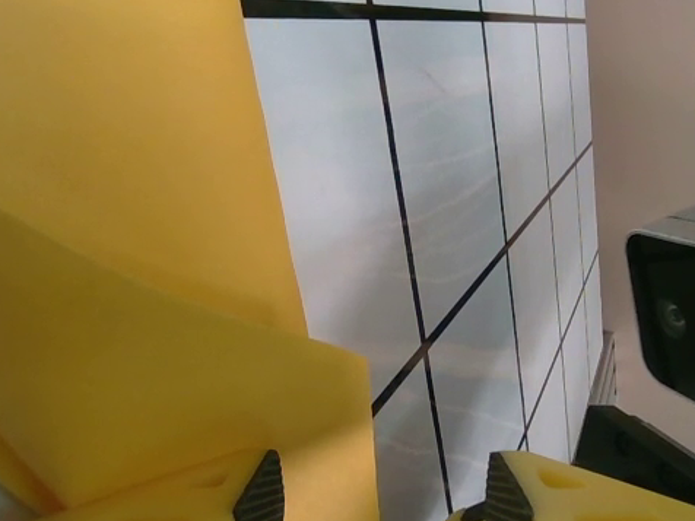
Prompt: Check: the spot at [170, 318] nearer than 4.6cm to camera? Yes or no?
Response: no

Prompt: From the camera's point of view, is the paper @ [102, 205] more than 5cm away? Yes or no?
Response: yes

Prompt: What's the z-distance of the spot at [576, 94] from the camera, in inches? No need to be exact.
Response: Approximately 17in.

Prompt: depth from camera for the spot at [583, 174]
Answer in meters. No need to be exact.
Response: Looks like 0.46m.

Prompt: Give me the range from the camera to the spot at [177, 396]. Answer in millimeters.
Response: Its depth is about 85mm.

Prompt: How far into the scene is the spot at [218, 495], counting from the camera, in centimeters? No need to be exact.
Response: Close to 7cm.

